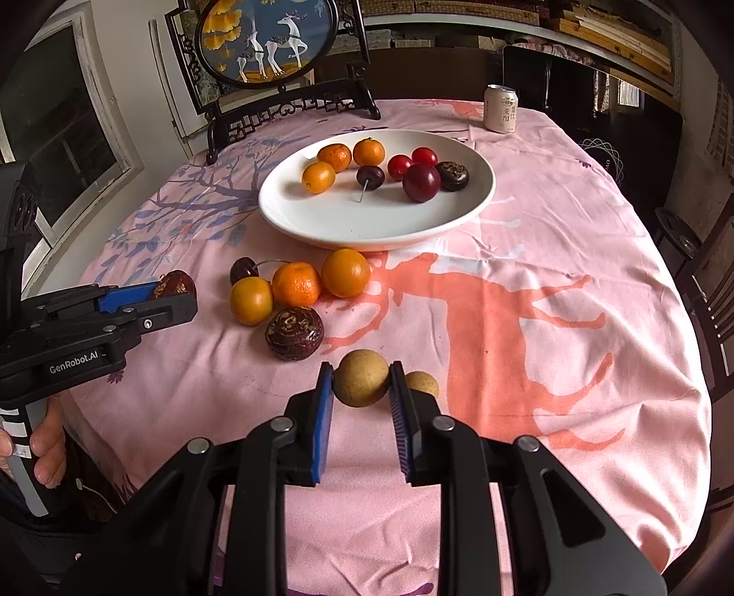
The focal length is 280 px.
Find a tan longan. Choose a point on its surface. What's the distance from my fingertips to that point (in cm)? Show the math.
Where the fingertips would meet: at (365, 377), depth ≈ 12.9 cm
Tan longan: at (360, 385), depth ≈ 10.7 cm
Forward = object depth - fingertip depth = 10.7 - 12.9 = -2.2 cm
Right of the fingertips ≈ -0.2 cm
Down from the fingertips ≈ -0.3 cm
Total distance = √(forward² + right² + down²) = √((-2.2)² + (-0.2)² + (-0.3)²) = 2.2 cm
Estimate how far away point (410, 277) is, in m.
0.23
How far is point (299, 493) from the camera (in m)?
0.13
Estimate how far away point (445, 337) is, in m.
0.19
